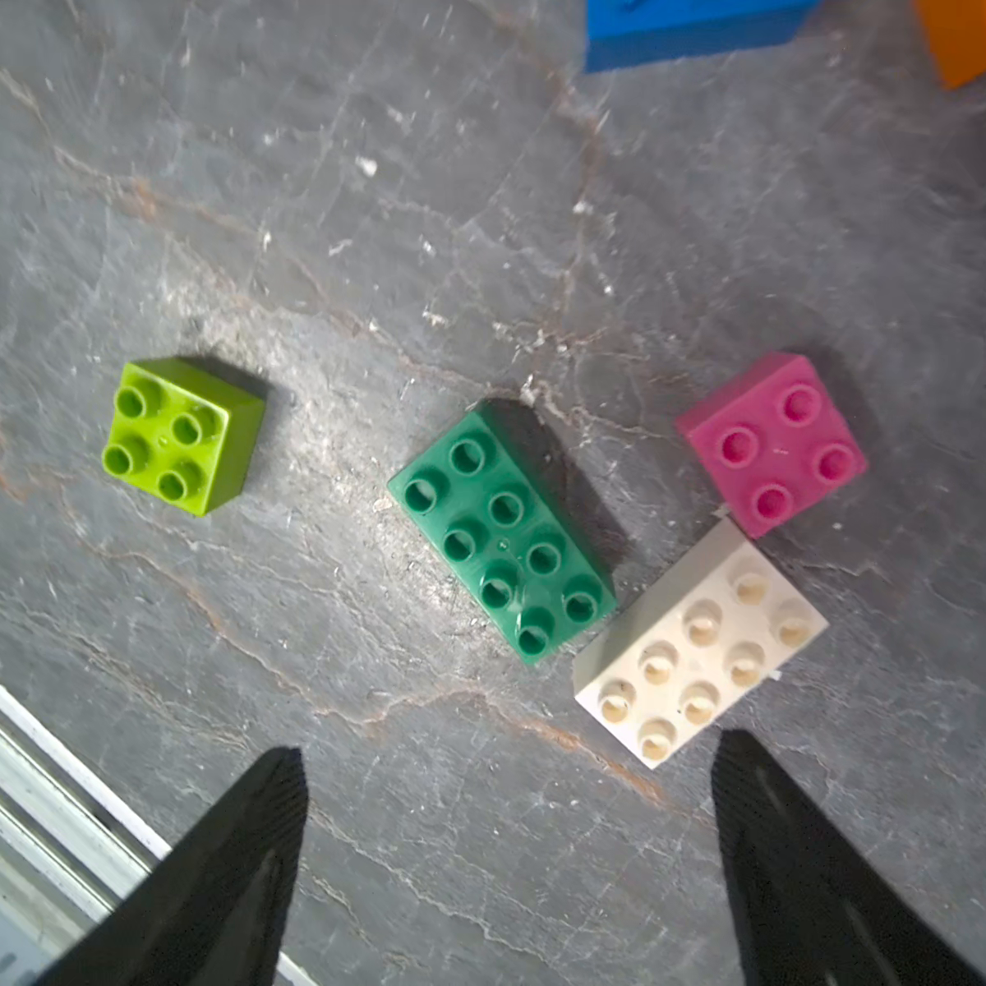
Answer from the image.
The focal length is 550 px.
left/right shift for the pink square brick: Right by 2.6 inches
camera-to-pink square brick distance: 5.4 inches
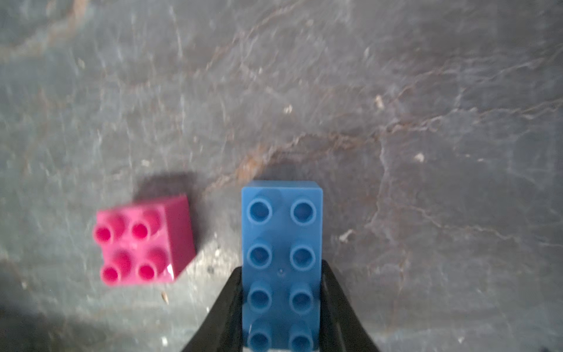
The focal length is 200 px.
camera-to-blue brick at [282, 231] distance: 3.0 inches
